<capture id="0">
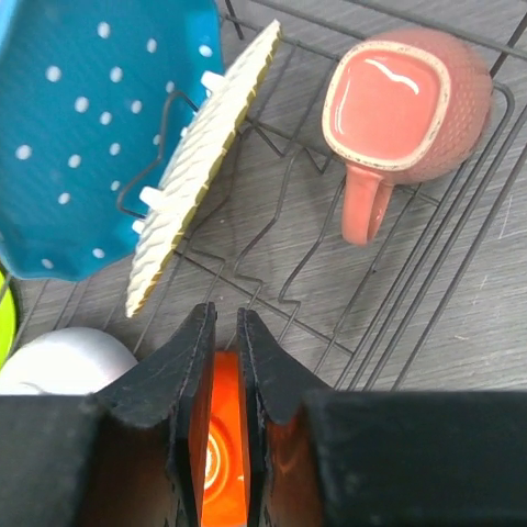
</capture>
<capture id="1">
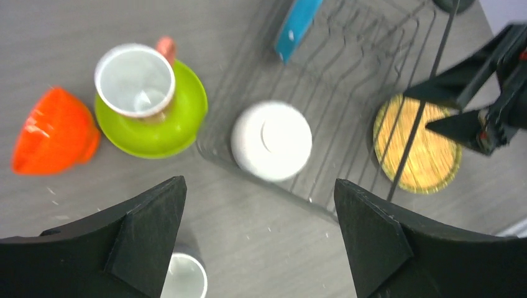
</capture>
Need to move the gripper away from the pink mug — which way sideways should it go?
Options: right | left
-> right
